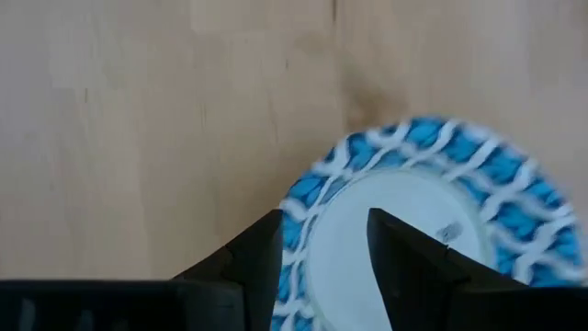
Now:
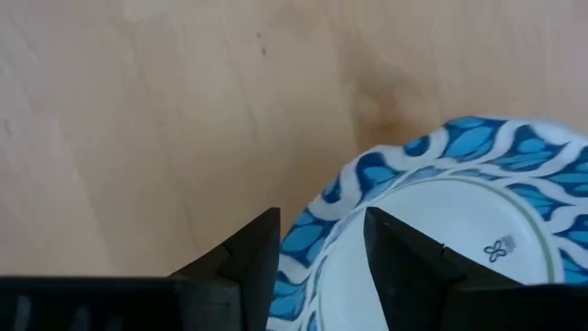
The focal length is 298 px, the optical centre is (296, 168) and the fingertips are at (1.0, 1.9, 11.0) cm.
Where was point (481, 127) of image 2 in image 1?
[431, 120]
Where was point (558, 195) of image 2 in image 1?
[485, 185]
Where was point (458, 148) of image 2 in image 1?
[415, 135]
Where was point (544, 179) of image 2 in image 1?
[474, 169]
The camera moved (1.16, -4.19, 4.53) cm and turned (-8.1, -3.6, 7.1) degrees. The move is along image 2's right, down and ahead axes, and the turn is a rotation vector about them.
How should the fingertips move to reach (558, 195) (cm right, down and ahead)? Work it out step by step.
Same point in image 1: (485, 185)
Lens distortion: small
Without the rotation = (485, 185) rotated by (8.1, 3.6, -7.1) degrees = (512, 117)
Disparity in y = 117 - 195 = -78 px
Pixels from centre = 117 - 168 = -51 px
Depth = (focal length * move down - pixels from centre * move ahead) / disparity = (298 * (-4.19) - (-51) * 4.53) / (-78) = (-1248.62 - (-231.03)) / (-78) = -1017.59 / (-78) = 13.0 cm
Right of the camera = (x - centre x) * depth / focal length = (558 - 296) * 13.0 / 298 = 11.4 cm
Down from the camera = (y - centre y) * depth / focal length = (195 - 168) * 13.0 / 298 = 1.2 cm
From the fingertips = (right, down, depth) - fingertips = (11.4, 1.2, 13.0) - (1.0, 1.9, 11.0) = (10.4, -0.7, 2.0) cm
Between the fingers? no
